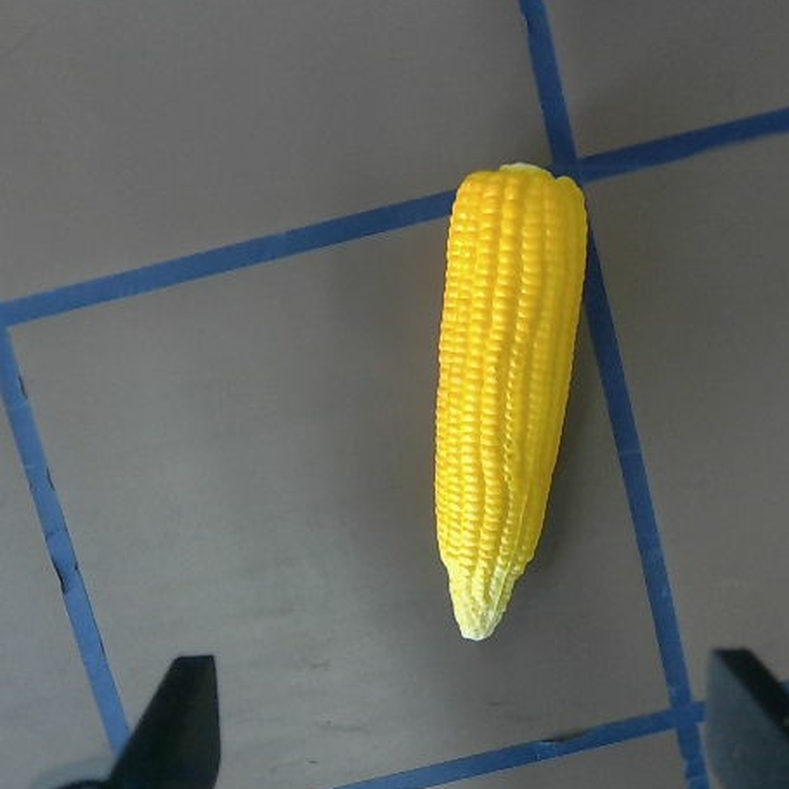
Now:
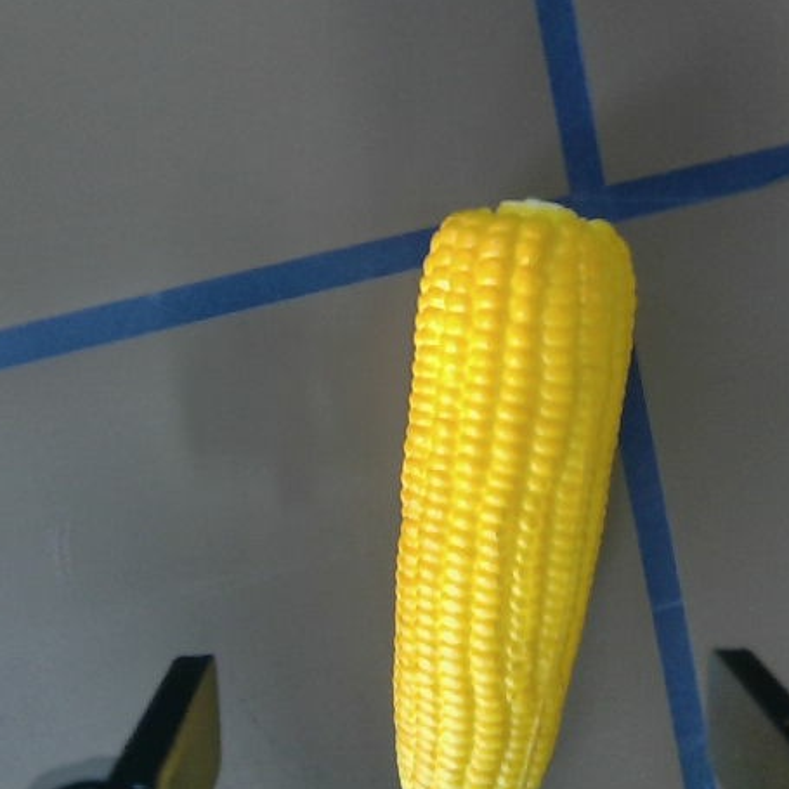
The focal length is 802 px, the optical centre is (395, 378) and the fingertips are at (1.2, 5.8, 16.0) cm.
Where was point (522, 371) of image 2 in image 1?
[510, 265]
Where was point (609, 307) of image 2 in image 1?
[565, 227]
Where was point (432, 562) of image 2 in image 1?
[456, 391]
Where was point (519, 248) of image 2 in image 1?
[507, 190]
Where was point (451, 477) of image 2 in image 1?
[468, 336]
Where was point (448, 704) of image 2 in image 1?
[467, 484]
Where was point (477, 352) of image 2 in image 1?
[482, 255]
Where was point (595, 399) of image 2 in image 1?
[557, 284]
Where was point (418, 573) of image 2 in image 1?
[448, 401]
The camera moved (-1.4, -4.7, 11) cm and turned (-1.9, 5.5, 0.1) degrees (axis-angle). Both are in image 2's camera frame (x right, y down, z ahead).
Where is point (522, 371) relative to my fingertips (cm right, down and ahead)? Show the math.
Match in image 1: (510, 265)
Lens distortion: small
Corrected for the turn = (510, 265) rotated by (1.9, -5.5, -0.1) degrees = (432, 239)
Shift in y = 239 - 371 = -132 px
Pixels from centre = 239 - 378 = -139 px
Depth = (focal length * move down - pixels from centre * move ahead) / shift = (802 * (-4.7) - (-139) * 11) / (-132) = (-3769.4 - (-1529)) / (-132) = -2240.4 / (-132) = 17.0 cm
Right of the camera = (x - centre x) * depth / focal length = (522 - 395) * 17.0 / 802 = 2.7 cm
Down from the camera = (y - centre y) * depth / focal length = (371 - 378) * 17.0 / 802 = -0.1 cm
Offset = (right, down, depth) - fingertips = (2.7, -0.1, 17.0) - (1.2, 5.8, 16.0) = (1.5, -5.9, 1.0) cm
Would closing now pinch that exact spot? no
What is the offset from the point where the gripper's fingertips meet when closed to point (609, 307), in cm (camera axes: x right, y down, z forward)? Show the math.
Match in image 1: (565, 227)
Lens distortion: small
Corrected for the turn = (565, 227) rotated by (1.9, -5.5, -0.1) degrees = (487, 202)
Shift in x = 487 - 609 = -122 px
Pixels from centre = 487 - 395 = 92 px
Depth = (focal length * move right - pixels from centre * move ahead) / shift = (802 * (-1.4) - 92 * 11) / (-122) = (-1122.8 - 1012) / (-122) = -2134.8 / (-122) = 17.5 cm
Right of the camera = (x - centre x) * depth / focal length = (609 - 395) * 17.5 / 802 = 4.7 cm
Down from the camera = (y - centre y) * depth / focal length = (307 - 378) * 17.5 / 802 = -1.5 cm
Offset = (right, down, depth) - fingertips = (4.7, -1.5, 17.5) - (1.2, 5.8, 16.0) = (3.5, -7.3, 1.5) cm
Would closing now pinch that exact spot? no
